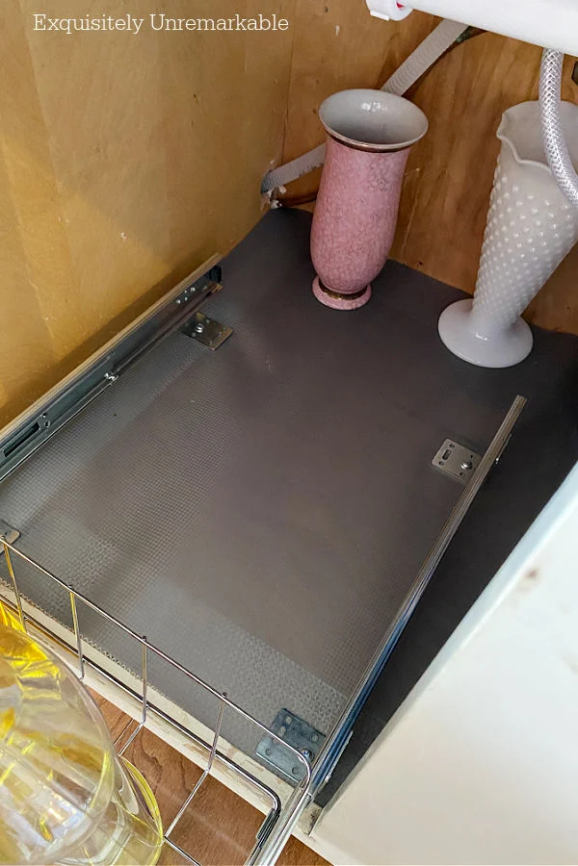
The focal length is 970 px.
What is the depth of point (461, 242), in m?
0.979
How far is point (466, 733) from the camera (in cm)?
53.0
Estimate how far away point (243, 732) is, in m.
0.706
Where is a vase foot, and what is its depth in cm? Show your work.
Location: (483, 343)
Edges: (437, 323), (529, 353)
Span in pixels = sqrt((529 - 437)^2 + (353 - 323)^2) = 97 px
Actual span ≈ 9.4 cm
Distance = focal length * actual span / span in pixels = 970 * 9.4 / 97 = 94.0 cm
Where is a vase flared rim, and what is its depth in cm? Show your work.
Location: (373, 119)
Edges: (319, 112), (427, 128)
Span in pixels = sqrt((427 - 319)^2 + (128 - 112)^2) = 109 px
Actual span ≈ 10.2 cm
Distance = focal length * actual span / span in pixels = 970 * 10.2 / 109 = 90.8 cm
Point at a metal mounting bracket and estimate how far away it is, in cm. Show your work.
Location: (294, 739)
Edges: (277, 771), (302, 719)
Span in pixels = sqrt((302 - 277)^2 + (771 - 719)^2) = 58 px
Actual span ≈ 4.2 cm
Distance = focal length * actual span / span in pixels = 970 * 4.2 / 58 = 70.2 cm
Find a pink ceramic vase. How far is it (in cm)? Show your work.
Location: (359, 190)
Edges: (338, 309), (379, 91)
Span in pixels = sqrt((379 - 338)^2 + (309 - 91)^2) = 222 px
Actual span ≈ 20.6 cm
Distance = focal length * actual span / span in pixels = 970 * 20.6 / 222 = 90.0 cm
